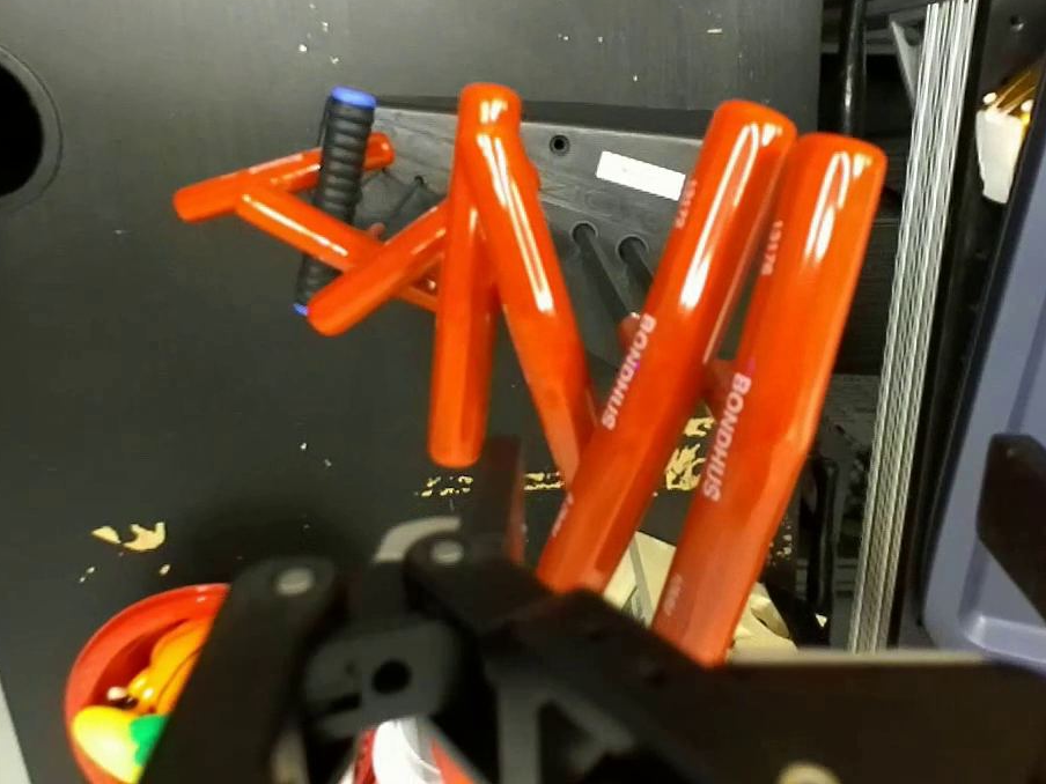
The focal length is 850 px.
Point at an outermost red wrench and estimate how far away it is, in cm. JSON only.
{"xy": [781, 391], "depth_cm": 16.6}
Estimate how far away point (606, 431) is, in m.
0.192
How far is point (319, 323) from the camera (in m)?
0.244
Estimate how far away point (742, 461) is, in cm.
17.0
